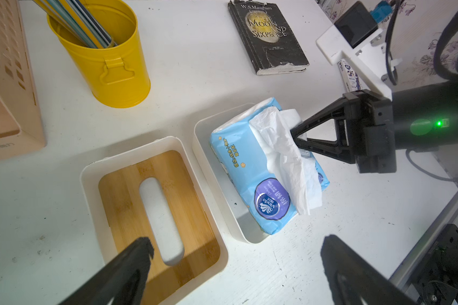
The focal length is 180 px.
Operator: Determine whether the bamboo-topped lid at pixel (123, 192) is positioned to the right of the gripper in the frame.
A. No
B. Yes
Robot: A
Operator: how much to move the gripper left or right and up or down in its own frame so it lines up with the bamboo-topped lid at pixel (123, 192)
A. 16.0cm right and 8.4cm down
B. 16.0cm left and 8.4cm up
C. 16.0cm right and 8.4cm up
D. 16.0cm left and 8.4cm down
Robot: D
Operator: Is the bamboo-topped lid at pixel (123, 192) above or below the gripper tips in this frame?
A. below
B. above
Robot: B
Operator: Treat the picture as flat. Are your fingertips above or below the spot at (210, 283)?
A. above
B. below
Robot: A
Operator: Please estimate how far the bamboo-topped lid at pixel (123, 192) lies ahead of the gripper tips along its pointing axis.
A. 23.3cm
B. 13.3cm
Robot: B
